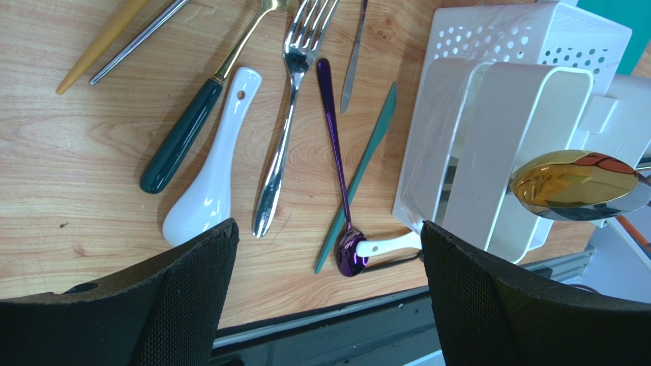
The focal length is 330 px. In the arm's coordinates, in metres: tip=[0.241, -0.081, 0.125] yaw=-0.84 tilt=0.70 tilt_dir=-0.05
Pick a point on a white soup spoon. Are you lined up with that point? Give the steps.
White soup spoon: at (210, 168)
Spot straight below the gripper: (247, 156)
Gap right in the image ≈ -0.029 m
Gap up in the image ≈ -0.001 m
Image right, in the arm's axes = (cos(yaw), sin(yaw)) = (cos(-0.84), sin(-0.84)) = (0.667, -0.745)
Image up, in the arm's axes = (-sin(yaw), cos(yaw)) = (0.745, 0.667)
Move = gap right × image right + gap up × image up = -0.029 × (0.667, -0.745) + (-0.001) × (0.745, 0.667) = (-0.020, 0.021) m
New position = tip + move = (0.241, -0.081) + (-0.020, 0.021) = (0.221, -0.060) m
Distance to move = √((-0.020)² + 0.021²) = 0.029 m
Lined up (within 0.02 m)? 0.029 ≥ 0.02, so no
